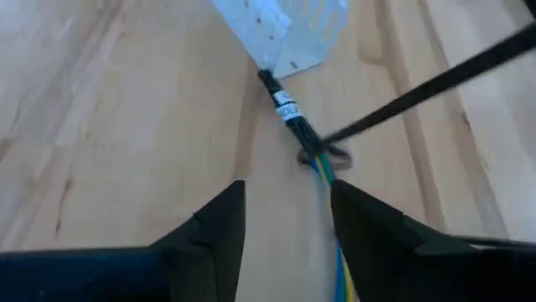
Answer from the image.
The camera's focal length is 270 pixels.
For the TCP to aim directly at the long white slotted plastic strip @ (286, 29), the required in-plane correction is 0 cm left and 7 cm up.
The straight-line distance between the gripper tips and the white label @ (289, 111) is 7 cm.
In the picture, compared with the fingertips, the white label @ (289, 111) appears higher.
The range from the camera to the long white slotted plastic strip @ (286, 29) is 15 cm.
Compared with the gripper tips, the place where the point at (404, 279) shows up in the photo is lower.
